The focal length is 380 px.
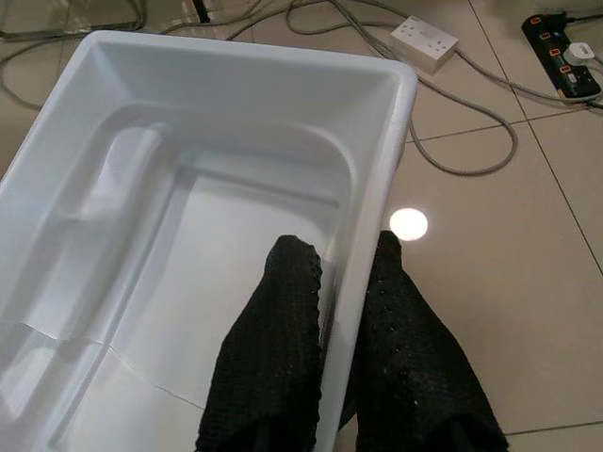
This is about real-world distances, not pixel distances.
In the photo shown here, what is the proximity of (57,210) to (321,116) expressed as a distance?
8.8 cm

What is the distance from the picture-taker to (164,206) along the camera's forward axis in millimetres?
135

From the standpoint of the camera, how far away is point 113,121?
0.124m

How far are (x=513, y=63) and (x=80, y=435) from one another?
100.9 cm

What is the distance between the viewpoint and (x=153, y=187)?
0.435 feet

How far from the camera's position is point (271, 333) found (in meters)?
0.061

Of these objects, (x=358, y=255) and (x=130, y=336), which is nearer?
(x=358, y=255)

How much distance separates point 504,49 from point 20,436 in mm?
1042

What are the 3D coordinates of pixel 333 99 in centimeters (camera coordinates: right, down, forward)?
(0.8, -3.2, 9.7)

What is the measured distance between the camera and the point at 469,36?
2.947ft

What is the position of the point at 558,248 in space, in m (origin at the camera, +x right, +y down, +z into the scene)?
(0.467, 0.045, 0.690)

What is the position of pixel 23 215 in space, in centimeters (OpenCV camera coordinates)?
(-8.4, -0.2, 11.5)

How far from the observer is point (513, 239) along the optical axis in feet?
2.318

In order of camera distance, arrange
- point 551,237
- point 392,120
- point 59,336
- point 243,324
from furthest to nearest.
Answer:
1. point 551,237
2. point 59,336
3. point 392,120
4. point 243,324

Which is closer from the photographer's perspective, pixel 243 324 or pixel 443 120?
pixel 243 324

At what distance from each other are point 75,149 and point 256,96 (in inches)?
2.44

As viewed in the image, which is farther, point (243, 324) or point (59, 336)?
point (59, 336)

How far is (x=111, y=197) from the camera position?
0.414 ft

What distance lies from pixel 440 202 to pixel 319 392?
743 mm

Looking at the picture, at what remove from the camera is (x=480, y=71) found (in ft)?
2.810

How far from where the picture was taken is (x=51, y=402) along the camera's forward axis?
0.118m

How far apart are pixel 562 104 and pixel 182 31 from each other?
947mm

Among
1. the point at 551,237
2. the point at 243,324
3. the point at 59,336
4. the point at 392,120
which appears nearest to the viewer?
the point at 243,324
